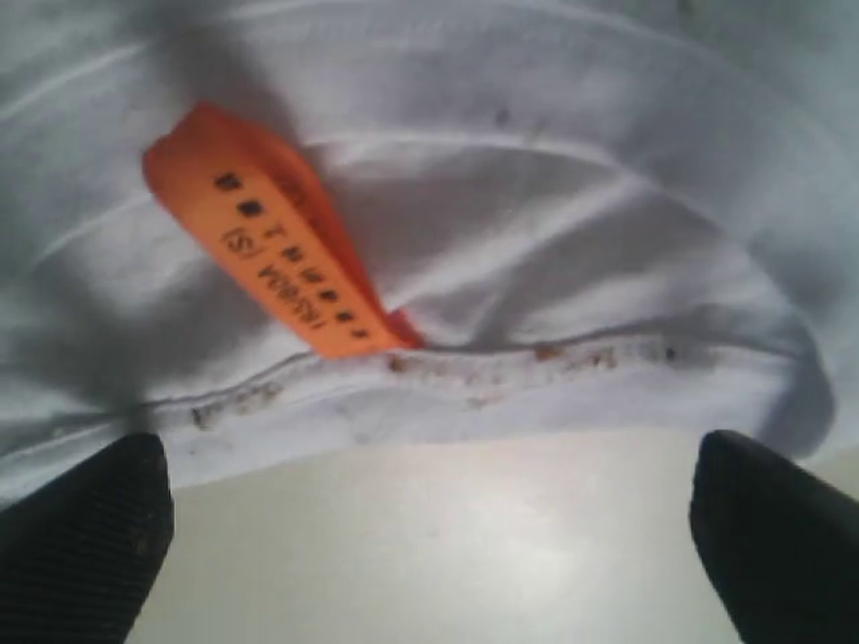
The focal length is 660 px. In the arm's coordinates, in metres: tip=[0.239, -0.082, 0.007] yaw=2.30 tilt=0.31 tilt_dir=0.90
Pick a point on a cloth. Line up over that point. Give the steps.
Cloth: at (597, 193)
Going straight down, the gripper lands at: (432, 430)
Error right in the image ≈ 0.023 m
Error up in the image ≈ 0.052 m
Image right, in the arm's axes = (cos(yaw), sin(yaw)) = (cos(2.30), sin(2.30)) = (-0.666, 0.746)
Image up, in the arm's axes = (-sin(yaw), cos(yaw)) = (-0.746, -0.666)
Move = error right × image right + error up × image up = 0.023 × (-0.666, 0.746) + 0.052 × (-0.746, -0.666) = (-0.054, -0.017) m
Target = tip + move = (0.239, -0.082) + (-0.054, -0.017) = (0.185, -0.099) m
Distance to move = √((-0.054)² + (-0.017)²) = 0.057 m
Lined up before moving (within 0.02 m)? 0.057 ≥ 0.02, so no
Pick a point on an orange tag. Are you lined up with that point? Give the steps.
Orange tag: at (234, 184)
Going straight down, the gripper lands at: (432, 430)
Error right in the image ≈ -0.029 m
Error up in the image ≈ 0.057 m
Image right, in the arm's axes = (cos(yaw), sin(yaw)) = (cos(2.30), sin(2.30)) = (-0.666, 0.746)
Image up, in the arm's axes = (-sin(yaw), cos(yaw)) = (-0.746, -0.666)
Move = error right × image right + error up × image up = -0.029 × (-0.666, 0.746) + 0.057 × (-0.746, -0.666) = (-0.023, -0.060) m
Target = tip + move = (0.239, -0.082) + (-0.023, -0.060) = (0.216, -0.142) m
Distance to move = √((-0.023)² + (-0.060)²) = 0.064 m
Lined up (within 0.02 m)? 0.064 ≥ 0.02, so no
